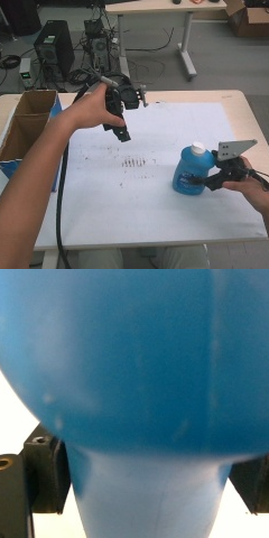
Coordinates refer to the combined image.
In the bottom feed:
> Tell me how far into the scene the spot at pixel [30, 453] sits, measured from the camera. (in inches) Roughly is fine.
That's 3 in.
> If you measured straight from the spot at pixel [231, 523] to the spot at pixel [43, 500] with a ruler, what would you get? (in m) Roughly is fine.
Somewhere around 0.12 m.
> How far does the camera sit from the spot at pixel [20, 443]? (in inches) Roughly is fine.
7 in, roughly.
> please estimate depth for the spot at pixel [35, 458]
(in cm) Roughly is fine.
Roughly 7 cm.
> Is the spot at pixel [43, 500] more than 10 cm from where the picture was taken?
no
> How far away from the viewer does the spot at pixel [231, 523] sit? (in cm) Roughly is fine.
Depth: 15 cm.
